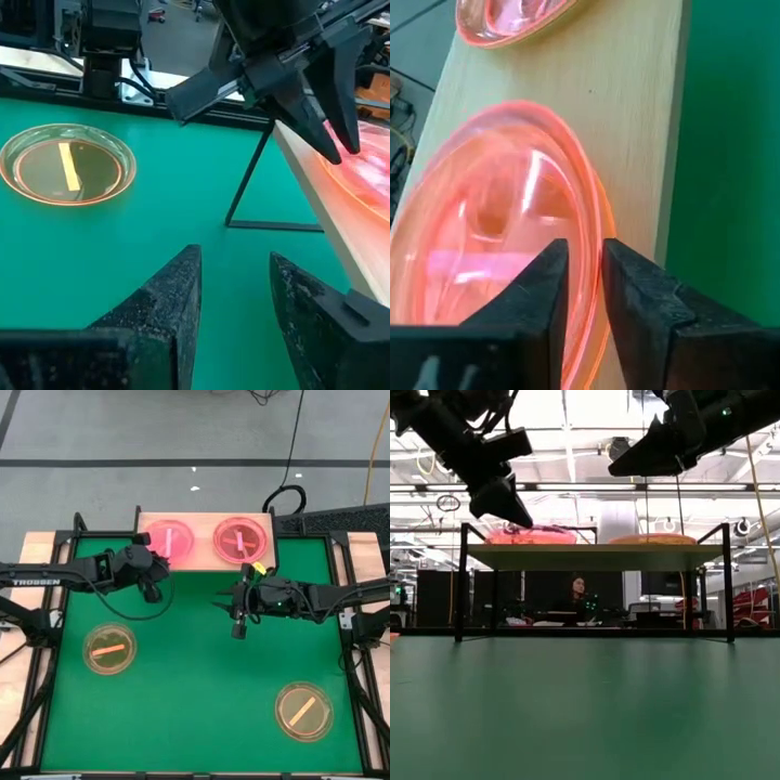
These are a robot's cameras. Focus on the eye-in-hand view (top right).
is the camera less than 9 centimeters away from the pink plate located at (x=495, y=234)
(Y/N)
N.
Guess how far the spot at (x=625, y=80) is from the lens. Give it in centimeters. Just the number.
16.2
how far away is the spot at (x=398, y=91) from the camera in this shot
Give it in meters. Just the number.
2.605
